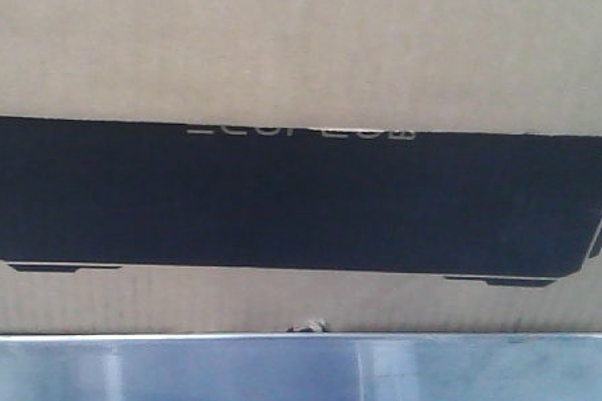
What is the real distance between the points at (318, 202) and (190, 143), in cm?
5.6
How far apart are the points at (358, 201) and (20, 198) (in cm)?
13.1
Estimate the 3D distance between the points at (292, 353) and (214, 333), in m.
0.036
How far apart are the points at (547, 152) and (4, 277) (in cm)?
22.0
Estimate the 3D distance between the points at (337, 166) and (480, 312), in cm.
10.2
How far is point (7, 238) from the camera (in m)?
0.267
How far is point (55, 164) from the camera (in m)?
0.249
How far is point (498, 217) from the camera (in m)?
0.262
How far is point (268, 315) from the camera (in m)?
0.289
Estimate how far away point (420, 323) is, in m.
0.293
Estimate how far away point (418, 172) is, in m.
0.251
